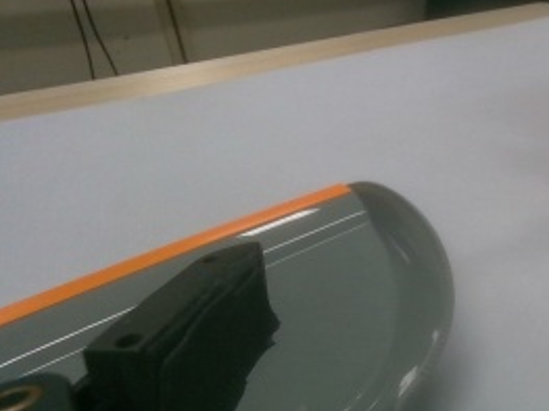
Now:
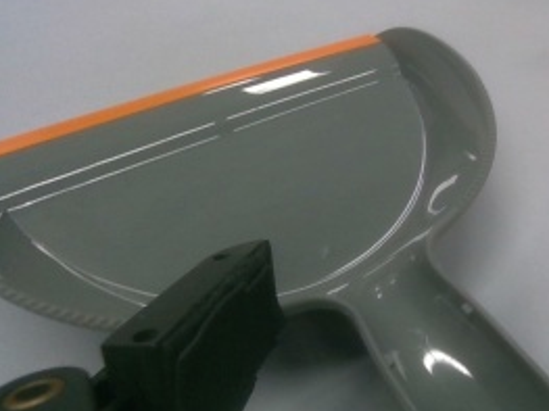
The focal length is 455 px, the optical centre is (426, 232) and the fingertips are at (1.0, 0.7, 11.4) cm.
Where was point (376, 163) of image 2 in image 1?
[350, 316]
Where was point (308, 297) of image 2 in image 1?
out of view
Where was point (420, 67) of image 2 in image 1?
[386, 217]
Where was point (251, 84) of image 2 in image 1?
[244, 233]
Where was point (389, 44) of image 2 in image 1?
[358, 193]
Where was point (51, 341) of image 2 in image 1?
out of view
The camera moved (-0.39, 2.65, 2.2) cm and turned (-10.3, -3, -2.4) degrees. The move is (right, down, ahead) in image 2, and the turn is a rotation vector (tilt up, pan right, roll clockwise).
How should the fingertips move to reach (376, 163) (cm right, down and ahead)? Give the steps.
Same point in image 1: (350, 316)
Lens distortion: small
With the camera's turn undone = (350, 316) rotated by (10.3, 3, 2.4) degrees = (374, 230)
Disparity in y = 230 - 163 = 67 px
Pixels from centre = 230 - 232 = -2 px
Depth = (focal length * move down - pixels from centre * move ahead) / disparity = (455 * 2.65 - (-2) * 2.2) / 67 = (1205.75 - (-4.4)) / 67 = 1210.15 / 67 = 18.1 cm
Right of the camera = (x - centre x) * depth / focal length = (376 - 426) * 18.1 / 455 = -2.0 cm
Down from the camera = (y - centre y) * depth / focal length = (163 - 232) * 18.1 / 455 = -2.7 cm
From the fingertips = (right, down, depth) - fingertips = (-2.0, -2.7, 18.1) - (1.0, 0.7, 11.4) = (-3.0, -3.4, 6.7) cm
If I closed now, would that point be between the fingertips? no
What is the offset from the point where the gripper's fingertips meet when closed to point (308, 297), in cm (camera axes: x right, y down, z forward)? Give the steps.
Same point in image 1: out of view, so can't triangulate
Depth by eye ≈ 10.2 cm
Right of the camera = (x - centre x) * depth / focal length = (308 - 426) * 10.2 / 455 = -2.6 cm
Down from the camera = (y - centre y) * depth / focal length = (297 - 232) * 10.2 / 455 = 1.5 cm
From the fingertips = (right, down, depth) - fingertips = (-2.6, 1.5, 10.2) - (1.0, 0.7, 11.4) = (-3.6, 0.8, -1.2) cm
If I closed now, would that point be between the fingertips? maybe
